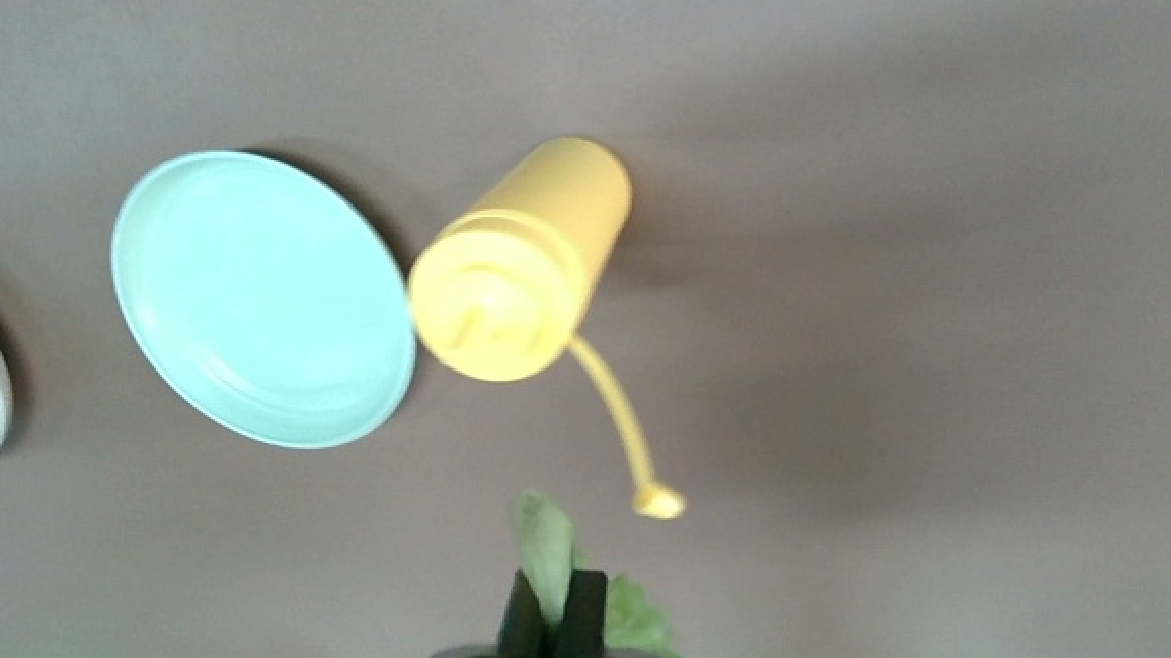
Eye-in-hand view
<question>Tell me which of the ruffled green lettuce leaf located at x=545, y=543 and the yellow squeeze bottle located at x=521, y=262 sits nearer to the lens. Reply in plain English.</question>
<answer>the ruffled green lettuce leaf</answer>
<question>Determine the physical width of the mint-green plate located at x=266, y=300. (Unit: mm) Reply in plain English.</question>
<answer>I'd estimate 199 mm.</answer>
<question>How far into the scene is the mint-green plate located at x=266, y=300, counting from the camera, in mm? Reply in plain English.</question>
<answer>Roughly 498 mm.</answer>
